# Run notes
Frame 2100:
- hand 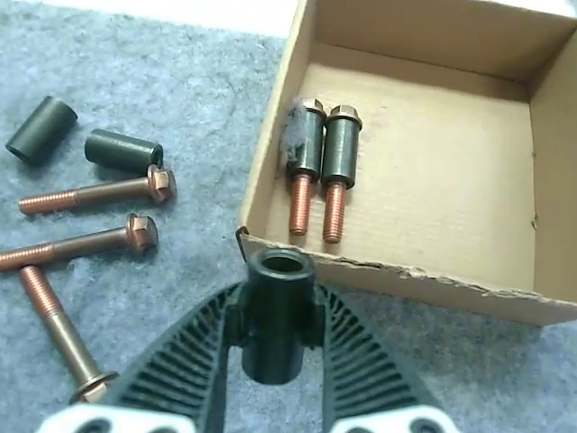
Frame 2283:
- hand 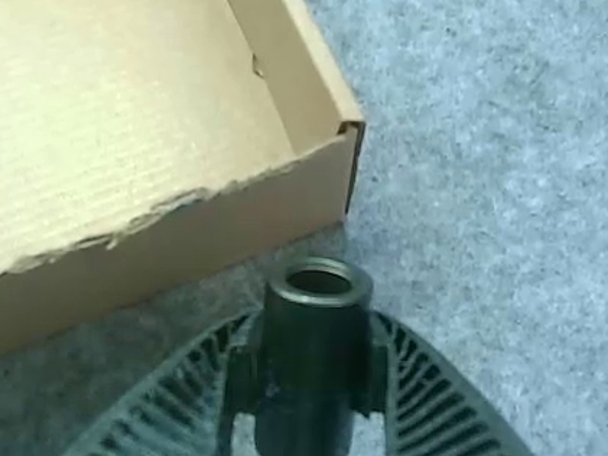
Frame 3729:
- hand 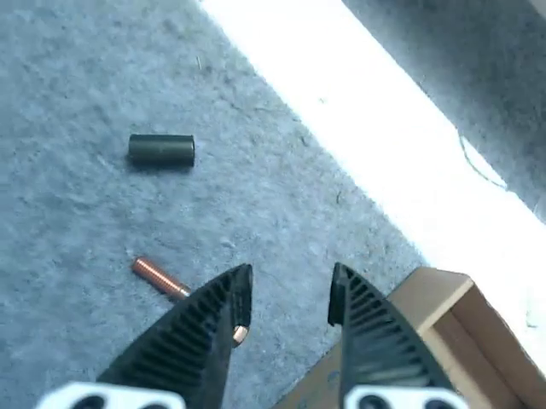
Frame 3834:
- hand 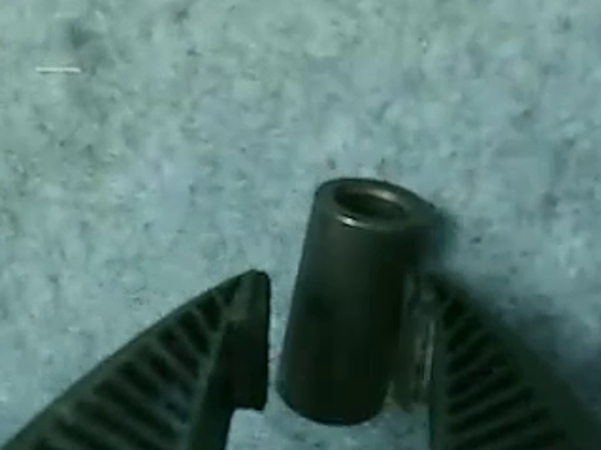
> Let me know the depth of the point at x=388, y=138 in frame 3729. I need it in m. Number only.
0.258
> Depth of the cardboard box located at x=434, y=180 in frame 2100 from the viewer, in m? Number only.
0.222
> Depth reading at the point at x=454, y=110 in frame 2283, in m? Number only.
0.190
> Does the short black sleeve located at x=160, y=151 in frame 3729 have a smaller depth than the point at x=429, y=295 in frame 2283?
no
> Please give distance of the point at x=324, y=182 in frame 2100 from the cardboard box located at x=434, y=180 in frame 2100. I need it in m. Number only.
0.062
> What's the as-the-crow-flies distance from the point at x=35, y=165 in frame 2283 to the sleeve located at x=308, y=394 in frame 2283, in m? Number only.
0.107
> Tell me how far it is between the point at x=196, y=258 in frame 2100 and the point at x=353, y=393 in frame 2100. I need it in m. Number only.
0.133
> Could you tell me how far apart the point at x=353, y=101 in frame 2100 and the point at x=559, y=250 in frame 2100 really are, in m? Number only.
0.131
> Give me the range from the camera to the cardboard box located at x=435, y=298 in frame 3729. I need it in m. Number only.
0.211
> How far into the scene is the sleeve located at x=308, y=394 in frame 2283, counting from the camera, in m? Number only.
0.117
